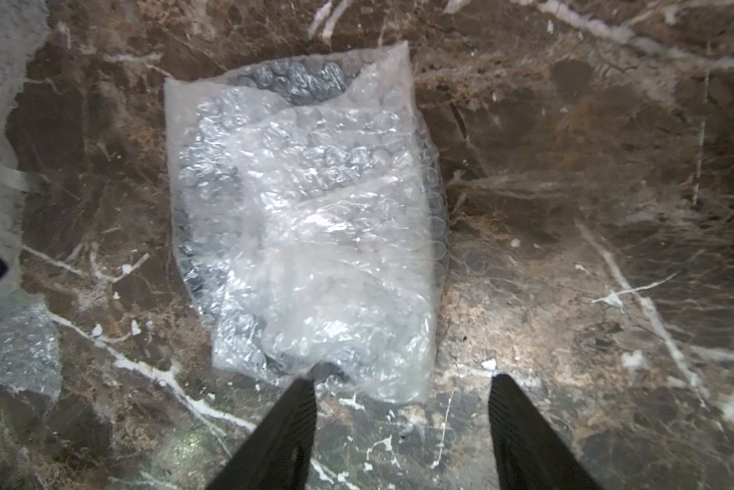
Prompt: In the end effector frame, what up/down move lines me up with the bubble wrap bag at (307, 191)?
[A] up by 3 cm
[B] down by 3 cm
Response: A

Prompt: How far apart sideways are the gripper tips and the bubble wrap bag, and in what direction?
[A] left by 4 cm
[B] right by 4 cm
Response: A

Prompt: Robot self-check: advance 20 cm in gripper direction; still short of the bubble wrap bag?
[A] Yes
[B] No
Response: B

